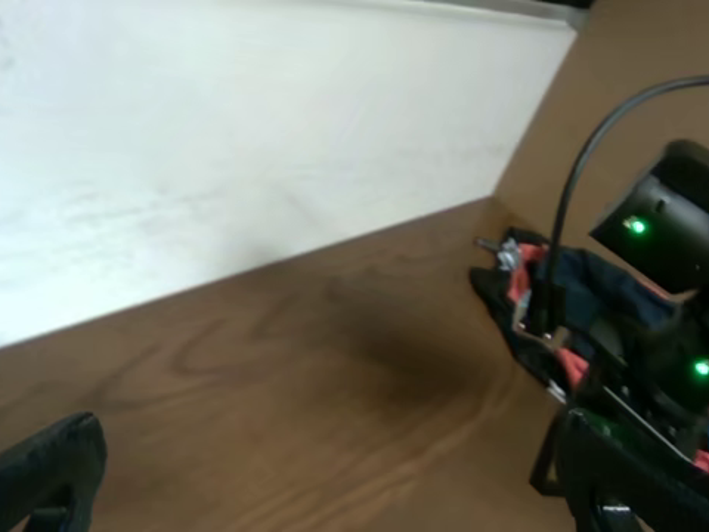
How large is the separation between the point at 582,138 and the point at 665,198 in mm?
750

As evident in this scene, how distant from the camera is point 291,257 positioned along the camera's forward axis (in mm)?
725

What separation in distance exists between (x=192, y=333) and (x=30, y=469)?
51.7 centimetres

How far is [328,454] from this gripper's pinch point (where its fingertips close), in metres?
0.435

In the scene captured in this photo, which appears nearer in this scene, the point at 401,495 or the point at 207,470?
the point at 207,470

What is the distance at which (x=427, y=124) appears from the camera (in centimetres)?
74.5

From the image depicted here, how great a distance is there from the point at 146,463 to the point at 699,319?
44.3 centimetres

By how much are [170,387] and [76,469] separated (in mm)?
453

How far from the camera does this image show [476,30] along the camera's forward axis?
0.678 metres

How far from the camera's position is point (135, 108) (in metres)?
0.418

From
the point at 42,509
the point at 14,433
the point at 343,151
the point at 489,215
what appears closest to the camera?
the point at 42,509

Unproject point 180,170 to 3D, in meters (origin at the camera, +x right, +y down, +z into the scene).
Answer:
(-0.181, -0.099, 0.491)

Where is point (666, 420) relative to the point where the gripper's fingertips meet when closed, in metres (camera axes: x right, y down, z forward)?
(0.189, 0.057, 0.194)

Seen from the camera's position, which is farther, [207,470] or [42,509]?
[207,470]

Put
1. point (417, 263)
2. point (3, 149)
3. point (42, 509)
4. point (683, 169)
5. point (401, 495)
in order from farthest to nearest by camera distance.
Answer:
point (417, 263)
point (401, 495)
point (3, 149)
point (683, 169)
point (42, 509)

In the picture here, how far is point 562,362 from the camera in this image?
0.688m

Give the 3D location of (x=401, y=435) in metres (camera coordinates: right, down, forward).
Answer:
(0.051, 0.190, 0.542)

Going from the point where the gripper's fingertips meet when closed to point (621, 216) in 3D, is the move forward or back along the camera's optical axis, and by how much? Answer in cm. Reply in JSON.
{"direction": "forward", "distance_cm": 16.7}

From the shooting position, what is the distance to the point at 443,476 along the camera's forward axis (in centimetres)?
51.8

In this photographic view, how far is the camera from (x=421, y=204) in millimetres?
896

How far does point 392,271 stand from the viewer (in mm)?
774

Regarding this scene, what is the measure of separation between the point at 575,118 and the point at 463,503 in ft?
2.411

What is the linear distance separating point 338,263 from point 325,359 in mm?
196

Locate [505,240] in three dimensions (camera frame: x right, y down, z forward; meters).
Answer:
(0.292, -0.050, 0.946)

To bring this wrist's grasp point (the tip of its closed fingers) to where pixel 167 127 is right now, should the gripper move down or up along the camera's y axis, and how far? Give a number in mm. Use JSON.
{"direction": "up", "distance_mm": 166}

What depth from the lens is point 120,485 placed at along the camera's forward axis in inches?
16.25

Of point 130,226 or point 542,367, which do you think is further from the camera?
point 542,367
